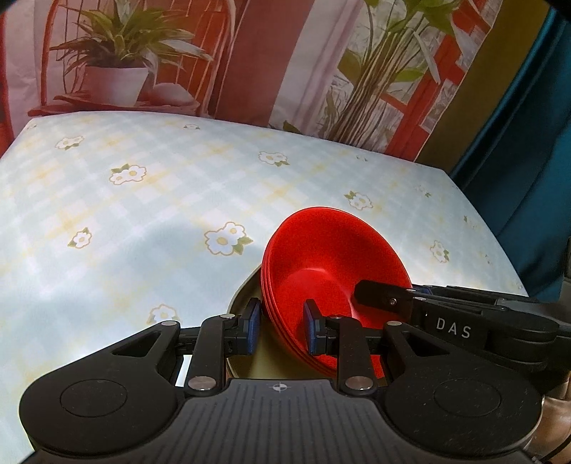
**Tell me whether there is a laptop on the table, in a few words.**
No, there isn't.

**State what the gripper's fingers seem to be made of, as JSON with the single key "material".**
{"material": "plastic"}

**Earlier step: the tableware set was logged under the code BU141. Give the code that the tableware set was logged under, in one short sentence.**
The tableware set was logged under the code BU141.

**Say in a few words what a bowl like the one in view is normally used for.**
Holding or serving food

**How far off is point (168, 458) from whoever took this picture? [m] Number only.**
0.035

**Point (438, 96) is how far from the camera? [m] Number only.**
0.451

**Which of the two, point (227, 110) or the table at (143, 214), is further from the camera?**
point (227, 110)

